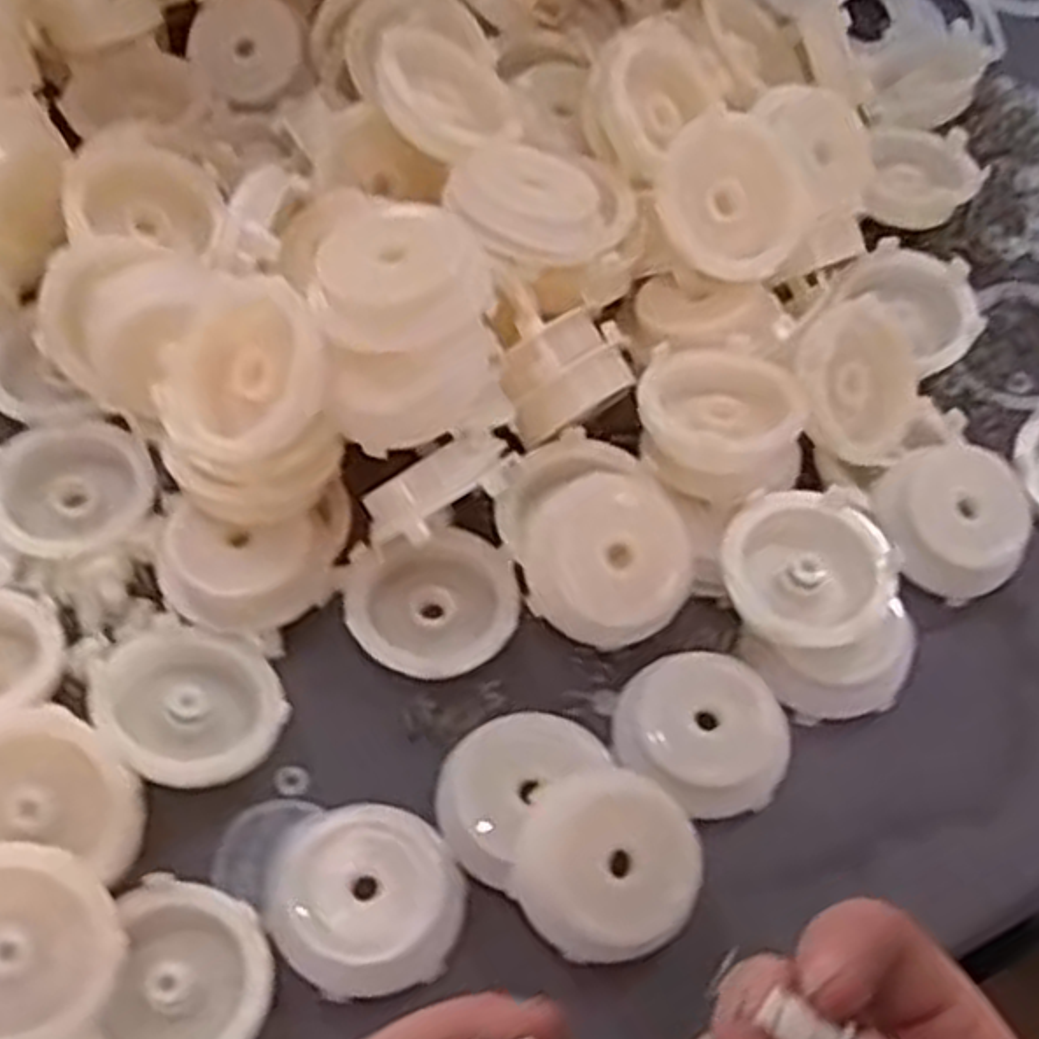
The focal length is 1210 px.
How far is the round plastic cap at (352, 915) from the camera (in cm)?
34.5
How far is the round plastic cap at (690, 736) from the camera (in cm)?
37.4
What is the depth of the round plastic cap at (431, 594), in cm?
39.0
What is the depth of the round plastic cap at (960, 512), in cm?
40.7
